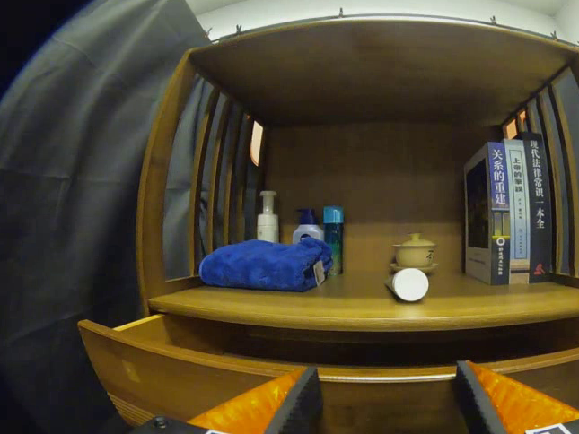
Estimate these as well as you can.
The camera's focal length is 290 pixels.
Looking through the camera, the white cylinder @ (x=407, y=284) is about 33 cm away.
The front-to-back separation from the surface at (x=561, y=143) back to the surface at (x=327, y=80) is 20 cm.
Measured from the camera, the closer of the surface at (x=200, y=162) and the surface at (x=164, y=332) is the surface at (x=164, y=332).
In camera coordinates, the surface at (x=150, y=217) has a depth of 39 cm.
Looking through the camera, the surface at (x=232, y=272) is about 48 cm away.
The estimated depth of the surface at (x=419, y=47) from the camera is 35 cm.
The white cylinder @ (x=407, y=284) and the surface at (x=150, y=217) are 37 cm apart.
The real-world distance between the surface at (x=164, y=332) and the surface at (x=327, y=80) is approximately 55 cm.
